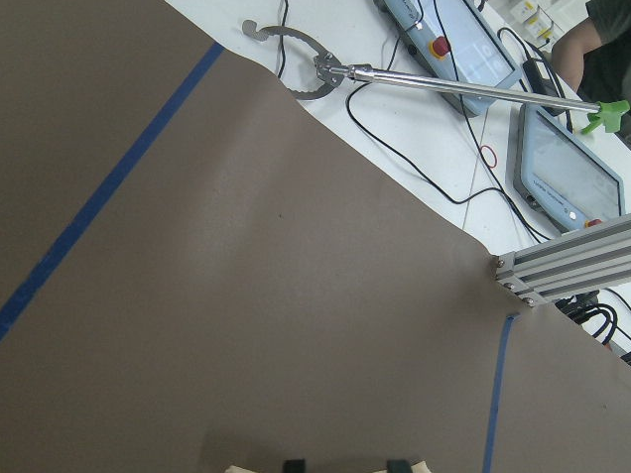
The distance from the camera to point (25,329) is 10.5 inches.
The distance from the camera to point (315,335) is 14.5 inches.
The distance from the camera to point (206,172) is 14.4 inches.
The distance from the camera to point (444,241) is 19.2 inches.
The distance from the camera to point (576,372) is 21.2 inches.
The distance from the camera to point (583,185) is 34.4 inches.
